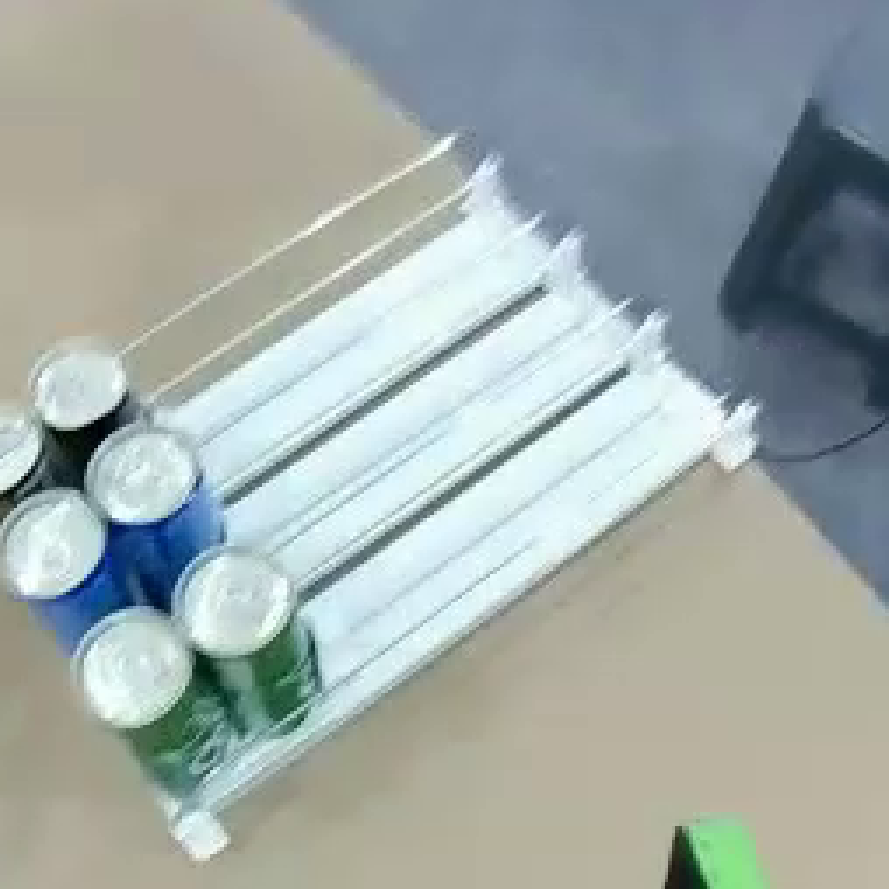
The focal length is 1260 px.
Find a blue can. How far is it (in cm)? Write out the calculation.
Position in the image: (148, 488)
Edges: (113, 534), (206, 488)
Size in pixels = √((206 − 113)² + (534 − 488)²) = 104 px
True size ≈ 4.8 cm
Depth = focal length × true size ÷ size in pixels = 1260 × 4.8 ÷ 104 = 58.2 cm
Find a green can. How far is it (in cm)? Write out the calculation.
Position in the image: (243, 621)
Edges: (211, 664), (300, 608)
Size in pixels = √((300 − 211)² + (664 − 608)²) = 105 px
True size ≈ 4.5 cm
Depth = focal length × true size ÷ size in pixels = 1260 × 4.5 ÷ 105 = 54.0 cm
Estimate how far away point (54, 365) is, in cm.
62.8
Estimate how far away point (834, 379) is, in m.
1.700
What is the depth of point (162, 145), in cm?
85.4
